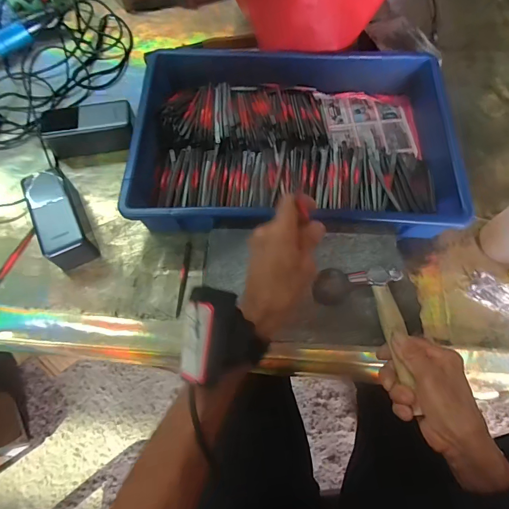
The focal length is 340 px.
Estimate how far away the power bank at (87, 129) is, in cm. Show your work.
Edges: (39, 130), (134, 116)
Real size ≈ 14.2 cm
Size in pixels = √((134 − 39)² + (130 − 116)²) = 96 px
Distance from the camera = focal length × real size ÷ size in pixels = 340 × 14.2 ÷ 96 = 50.3 cm
